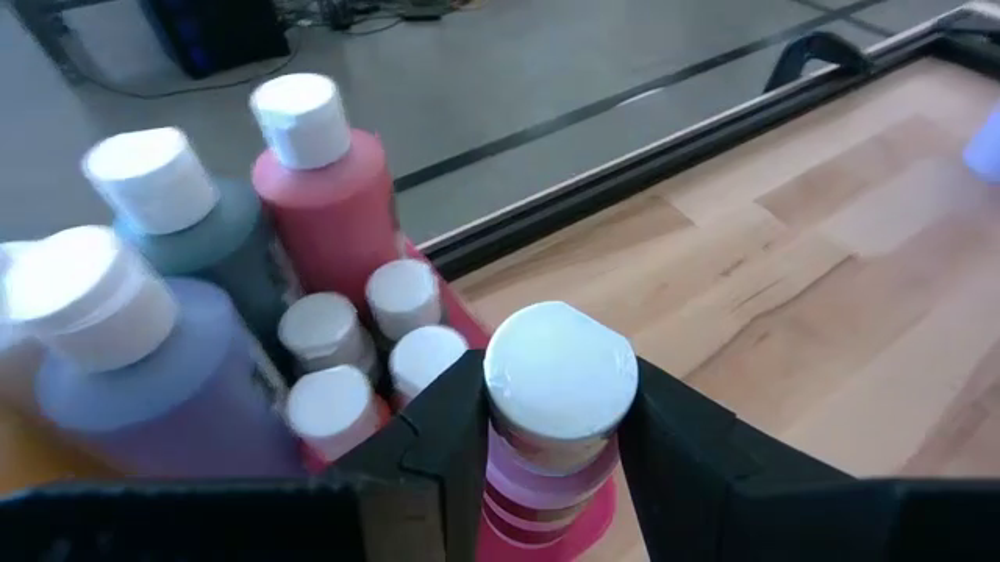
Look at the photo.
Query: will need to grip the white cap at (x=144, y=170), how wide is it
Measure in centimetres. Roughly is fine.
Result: Close to 3 centimetres.
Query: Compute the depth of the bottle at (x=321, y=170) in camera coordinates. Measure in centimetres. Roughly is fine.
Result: The depth is 18 centimetres.
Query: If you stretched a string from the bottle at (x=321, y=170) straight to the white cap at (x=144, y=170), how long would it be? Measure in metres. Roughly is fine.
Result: Roughly 0.05 metres.
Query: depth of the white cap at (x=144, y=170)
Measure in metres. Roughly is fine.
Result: Depth: 0.14 metres.
